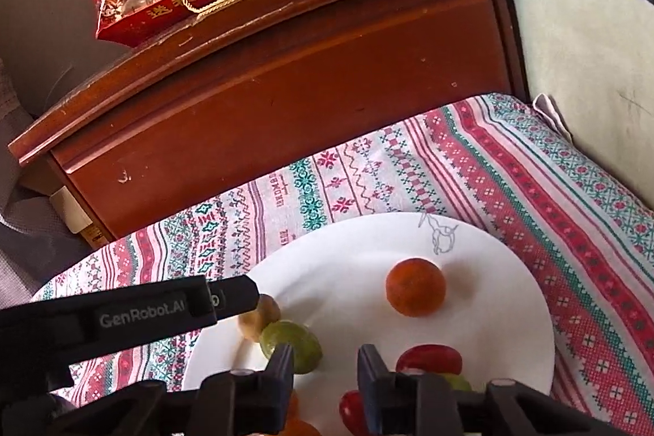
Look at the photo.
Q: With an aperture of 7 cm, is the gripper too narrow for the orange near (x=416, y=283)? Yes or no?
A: no
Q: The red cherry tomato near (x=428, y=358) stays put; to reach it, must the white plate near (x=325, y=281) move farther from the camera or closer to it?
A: closer
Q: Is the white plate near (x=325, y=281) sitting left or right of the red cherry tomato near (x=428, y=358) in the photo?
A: left
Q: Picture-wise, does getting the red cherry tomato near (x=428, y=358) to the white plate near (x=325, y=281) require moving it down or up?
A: up
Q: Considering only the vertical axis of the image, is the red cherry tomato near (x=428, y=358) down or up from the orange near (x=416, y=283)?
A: down
